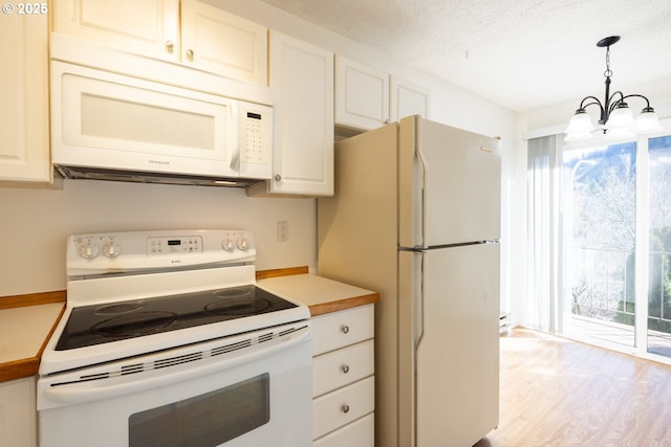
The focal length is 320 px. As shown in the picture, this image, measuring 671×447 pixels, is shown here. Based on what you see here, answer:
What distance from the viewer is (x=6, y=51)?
40.8 inches

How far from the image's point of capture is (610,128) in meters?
1.97

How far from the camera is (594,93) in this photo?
10.4 feet

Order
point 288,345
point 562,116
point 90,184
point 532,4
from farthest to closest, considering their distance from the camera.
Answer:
point 562,116 → point 532,4 → point 90,184 → point 288,345

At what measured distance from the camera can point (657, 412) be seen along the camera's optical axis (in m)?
2.10

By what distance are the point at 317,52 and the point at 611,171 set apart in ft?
10.6

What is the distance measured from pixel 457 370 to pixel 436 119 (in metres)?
2.12

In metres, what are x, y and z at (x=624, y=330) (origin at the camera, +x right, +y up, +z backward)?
(2.88, -1.07, -3.20)

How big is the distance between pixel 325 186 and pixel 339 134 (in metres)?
0.48

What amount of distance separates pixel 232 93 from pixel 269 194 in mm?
521

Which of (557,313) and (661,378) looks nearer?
(661,378)

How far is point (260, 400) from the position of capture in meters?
1.17

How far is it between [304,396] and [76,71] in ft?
4.74

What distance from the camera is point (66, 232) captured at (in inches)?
55.1

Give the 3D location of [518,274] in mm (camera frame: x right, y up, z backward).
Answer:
(2139, -601, -3742)

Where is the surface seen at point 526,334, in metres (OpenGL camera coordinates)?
(2.09, -1.21, -3.50)

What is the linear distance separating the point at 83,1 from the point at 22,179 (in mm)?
676

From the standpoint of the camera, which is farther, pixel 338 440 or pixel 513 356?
pixel 513 356

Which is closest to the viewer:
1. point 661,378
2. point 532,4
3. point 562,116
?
point 532,4

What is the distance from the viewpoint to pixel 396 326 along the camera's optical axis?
5.03ft

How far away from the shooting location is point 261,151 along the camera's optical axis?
149cm

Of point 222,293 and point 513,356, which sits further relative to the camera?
point 513,356

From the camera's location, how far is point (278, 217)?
1977 millimetres
